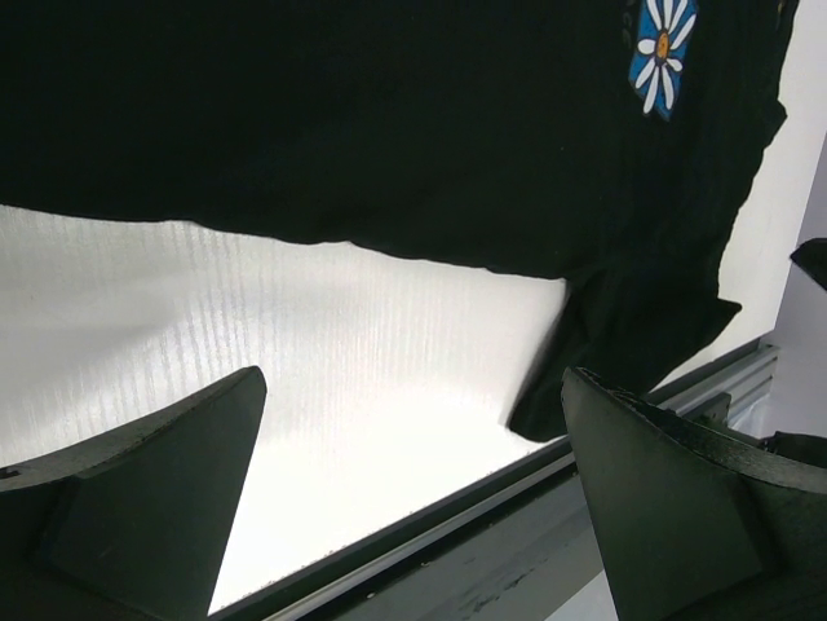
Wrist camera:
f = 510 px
The flower near x=664, y=25 should sit in the middle of the final image. Trimming is not allowed, only adding canvas: which side, left or right?
=> right
In a list sorted by decreasing x-coordinate, would an object exactly at the image centre come before or after the flower near x=664, y=25?
=> after
